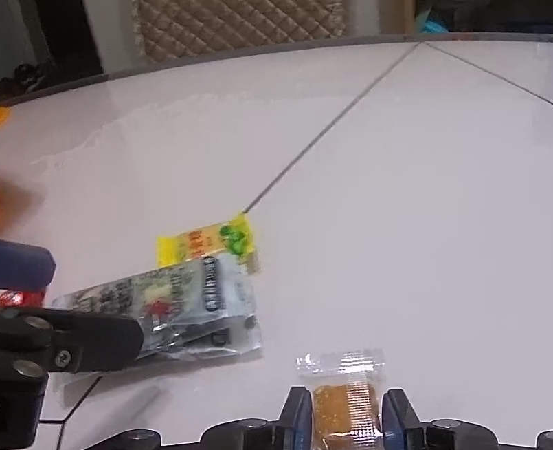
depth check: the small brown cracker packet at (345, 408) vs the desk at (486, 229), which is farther The desk
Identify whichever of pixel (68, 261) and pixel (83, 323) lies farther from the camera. Pixel (68, 261)
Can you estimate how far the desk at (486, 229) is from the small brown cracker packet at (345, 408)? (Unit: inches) About 5.1 inches
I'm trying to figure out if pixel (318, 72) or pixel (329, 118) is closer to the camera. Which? Pixel (329, 118)
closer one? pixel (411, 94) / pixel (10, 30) Pixel (411, 94)
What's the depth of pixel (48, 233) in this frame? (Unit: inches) About 11.2 inches
